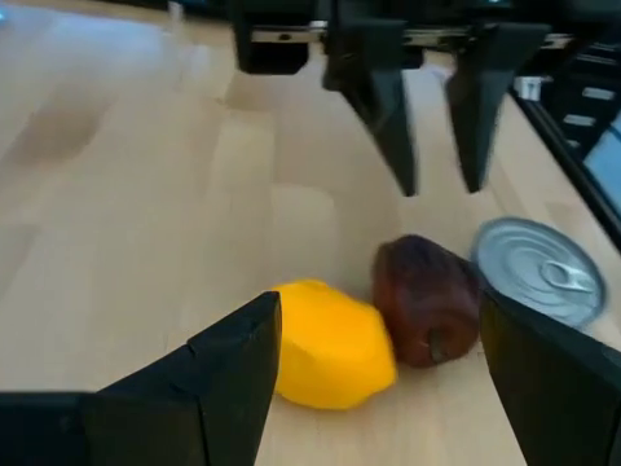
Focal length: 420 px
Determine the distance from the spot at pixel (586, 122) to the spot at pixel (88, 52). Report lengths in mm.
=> Close to 679 mm.
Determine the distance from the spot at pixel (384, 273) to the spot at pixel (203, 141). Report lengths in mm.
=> Close to 211 mm.
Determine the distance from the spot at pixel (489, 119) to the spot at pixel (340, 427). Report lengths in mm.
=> Close to 188 mm.
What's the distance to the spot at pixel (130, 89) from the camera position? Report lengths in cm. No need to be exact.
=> Looks like 41 cm.
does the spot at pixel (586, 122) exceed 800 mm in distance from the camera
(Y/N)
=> N.
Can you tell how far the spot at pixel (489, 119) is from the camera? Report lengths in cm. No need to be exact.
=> About 23 cm from the camera.
